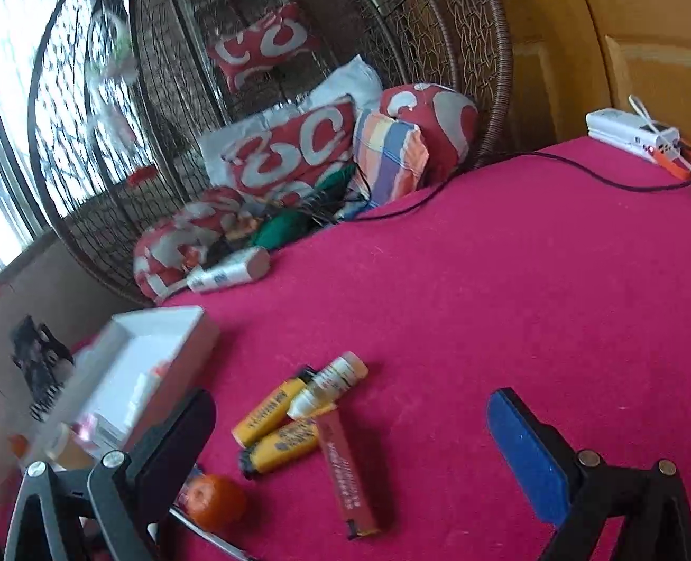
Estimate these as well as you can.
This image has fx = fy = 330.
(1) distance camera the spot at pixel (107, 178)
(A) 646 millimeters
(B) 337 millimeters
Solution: A
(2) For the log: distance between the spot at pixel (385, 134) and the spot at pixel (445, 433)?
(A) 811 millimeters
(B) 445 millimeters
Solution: B
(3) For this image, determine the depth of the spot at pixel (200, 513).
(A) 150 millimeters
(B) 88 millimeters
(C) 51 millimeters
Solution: A
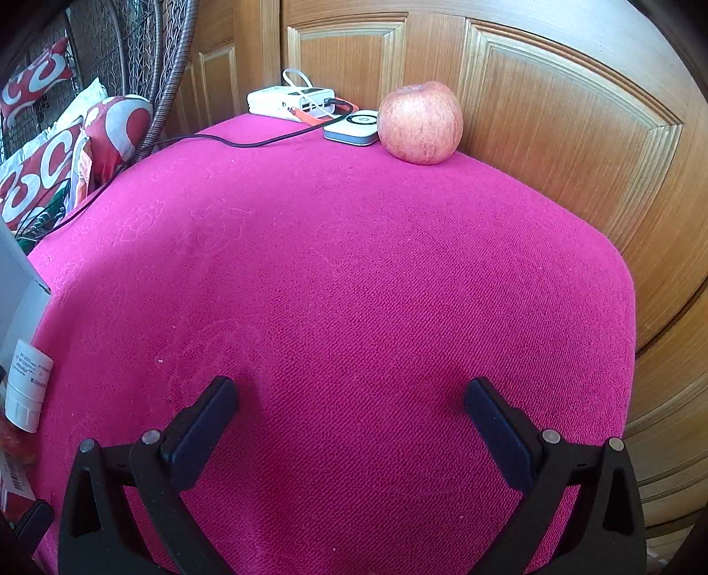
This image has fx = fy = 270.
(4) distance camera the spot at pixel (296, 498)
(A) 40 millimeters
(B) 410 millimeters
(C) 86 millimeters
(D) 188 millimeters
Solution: C
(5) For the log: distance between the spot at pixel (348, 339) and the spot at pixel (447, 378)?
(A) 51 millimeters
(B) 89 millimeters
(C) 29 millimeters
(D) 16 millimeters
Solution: A
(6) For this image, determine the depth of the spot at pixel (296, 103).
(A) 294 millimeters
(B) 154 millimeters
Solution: A
